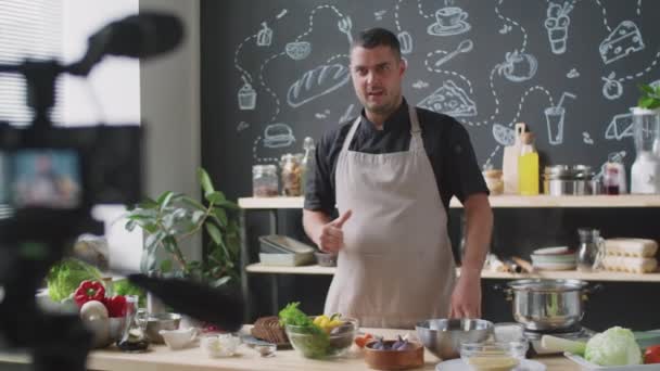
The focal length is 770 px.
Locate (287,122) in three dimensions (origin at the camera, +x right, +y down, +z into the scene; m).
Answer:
(-0.25, -0.38, 4.59)

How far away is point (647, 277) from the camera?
3510mm

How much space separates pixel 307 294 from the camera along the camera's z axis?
4.57 metres

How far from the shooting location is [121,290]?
2574mm

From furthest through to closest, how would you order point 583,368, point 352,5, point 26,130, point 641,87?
point 352,5, point 641,87, point 583,368, point 26,130

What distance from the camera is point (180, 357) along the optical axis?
2.12 m

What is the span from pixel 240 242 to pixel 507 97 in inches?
67.0

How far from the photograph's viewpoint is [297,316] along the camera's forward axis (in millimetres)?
2076

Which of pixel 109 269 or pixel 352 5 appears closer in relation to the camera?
pixel 109 269

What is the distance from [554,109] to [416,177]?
161 cm

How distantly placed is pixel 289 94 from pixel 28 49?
4364 mm

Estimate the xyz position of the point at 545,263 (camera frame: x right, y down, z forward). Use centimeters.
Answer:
(106, 38, 379)

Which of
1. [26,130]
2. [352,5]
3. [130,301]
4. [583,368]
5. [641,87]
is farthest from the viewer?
[352,5]

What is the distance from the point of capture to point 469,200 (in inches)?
105

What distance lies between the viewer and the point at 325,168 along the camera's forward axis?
298 cm

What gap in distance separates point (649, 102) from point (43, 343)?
12.3ft

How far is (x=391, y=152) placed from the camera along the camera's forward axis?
111 inches

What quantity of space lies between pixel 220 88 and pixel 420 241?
2.41 metres

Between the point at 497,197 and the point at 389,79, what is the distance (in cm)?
133

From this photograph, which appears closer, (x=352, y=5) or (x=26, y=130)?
(x=26, y=130)

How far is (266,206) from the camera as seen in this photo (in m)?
4.25

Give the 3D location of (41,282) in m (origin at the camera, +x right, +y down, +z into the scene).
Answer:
(-0.09, 0.03, 0.25)

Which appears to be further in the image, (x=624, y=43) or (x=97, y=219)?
(x=624, y=43)
